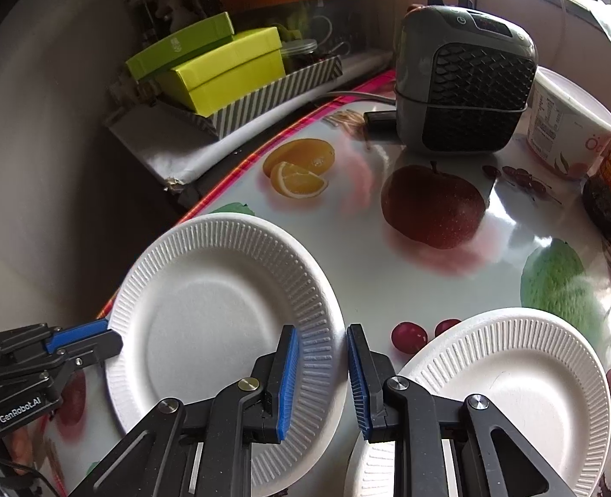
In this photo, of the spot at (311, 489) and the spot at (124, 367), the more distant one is the spot at (124, 367).
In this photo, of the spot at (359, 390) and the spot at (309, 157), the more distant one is the spot at (309, 157).
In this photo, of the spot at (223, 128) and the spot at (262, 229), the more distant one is the spot at (223, 128).
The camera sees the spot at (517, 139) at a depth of 207 mm.
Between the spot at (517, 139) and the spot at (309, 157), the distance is 235 mm.
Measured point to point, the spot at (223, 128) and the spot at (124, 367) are 274 mm apart.
